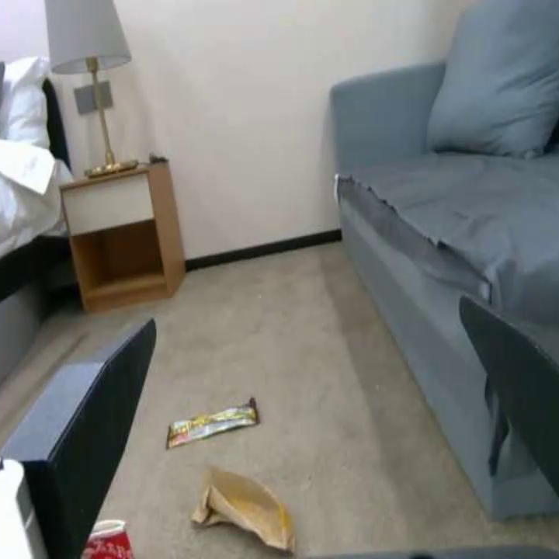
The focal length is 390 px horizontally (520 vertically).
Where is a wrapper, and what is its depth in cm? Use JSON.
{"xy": [213, 424], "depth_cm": 87.8}
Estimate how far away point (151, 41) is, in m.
1.791
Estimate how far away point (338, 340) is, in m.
1.110
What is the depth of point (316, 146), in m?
1.895
